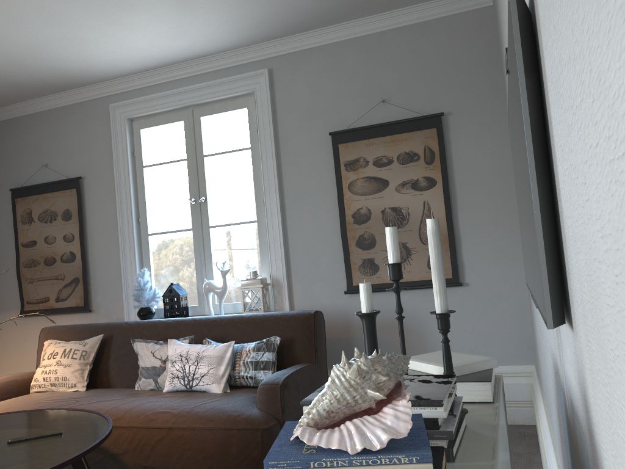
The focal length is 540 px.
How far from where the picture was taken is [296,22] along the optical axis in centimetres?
367

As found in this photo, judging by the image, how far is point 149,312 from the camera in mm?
4157

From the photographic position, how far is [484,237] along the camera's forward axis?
347 cm

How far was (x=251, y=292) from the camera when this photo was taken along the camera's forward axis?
3.84 m

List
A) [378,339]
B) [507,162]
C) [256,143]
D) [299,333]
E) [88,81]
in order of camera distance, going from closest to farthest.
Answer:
[299,333]
[507,162]
[378,339]
[256,143]
[88,81]

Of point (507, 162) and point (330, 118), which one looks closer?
point (507, 162)

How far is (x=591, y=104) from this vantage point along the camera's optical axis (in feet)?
1.66

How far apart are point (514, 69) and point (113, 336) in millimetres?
3310

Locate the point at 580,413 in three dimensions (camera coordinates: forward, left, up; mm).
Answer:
(939, -465, -316)

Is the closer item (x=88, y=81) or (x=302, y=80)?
(x=302, y=80)

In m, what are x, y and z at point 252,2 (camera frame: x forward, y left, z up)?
(3.33, 0.37, 1.41)

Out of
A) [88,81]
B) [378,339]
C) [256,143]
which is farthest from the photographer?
[88,81]

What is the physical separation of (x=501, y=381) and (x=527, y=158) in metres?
0.72

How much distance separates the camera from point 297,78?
394 cm

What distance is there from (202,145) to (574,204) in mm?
3778

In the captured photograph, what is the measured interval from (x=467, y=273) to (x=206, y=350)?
1709mm

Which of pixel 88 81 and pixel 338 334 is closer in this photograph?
pixel 338 334

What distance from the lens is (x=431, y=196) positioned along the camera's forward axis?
3.55 m

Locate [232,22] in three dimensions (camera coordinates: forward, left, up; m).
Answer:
(3.58, 0.53, 1.38)

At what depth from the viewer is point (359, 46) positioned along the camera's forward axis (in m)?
3.78

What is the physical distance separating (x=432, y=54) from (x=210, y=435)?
271cm

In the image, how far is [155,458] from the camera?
2685 mm

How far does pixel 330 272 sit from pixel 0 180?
323 centimetres
